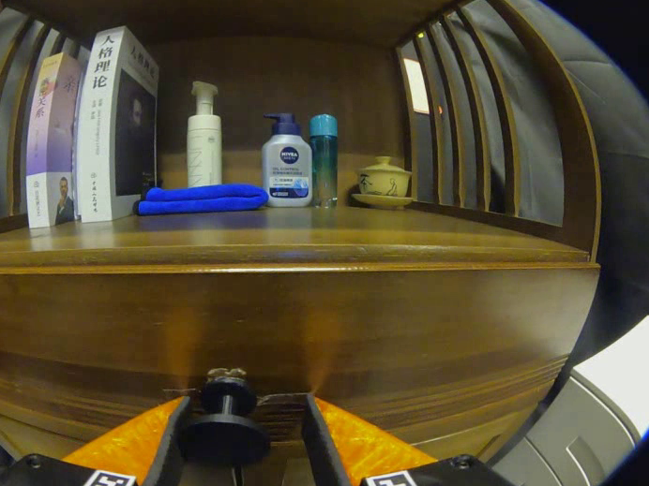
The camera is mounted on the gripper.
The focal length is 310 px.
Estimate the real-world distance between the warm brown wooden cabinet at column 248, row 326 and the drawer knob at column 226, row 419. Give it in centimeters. 4.7 centimeters
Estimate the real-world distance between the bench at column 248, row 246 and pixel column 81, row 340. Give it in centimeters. 9.8 centimeters
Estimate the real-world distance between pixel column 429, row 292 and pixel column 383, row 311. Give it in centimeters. 2.5 centimeters
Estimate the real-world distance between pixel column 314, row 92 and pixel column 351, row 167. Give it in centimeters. 15.6 centimeters
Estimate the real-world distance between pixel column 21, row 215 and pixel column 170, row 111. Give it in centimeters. 28.9 centimeters
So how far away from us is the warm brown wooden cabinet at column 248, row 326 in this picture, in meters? 0.123 meters
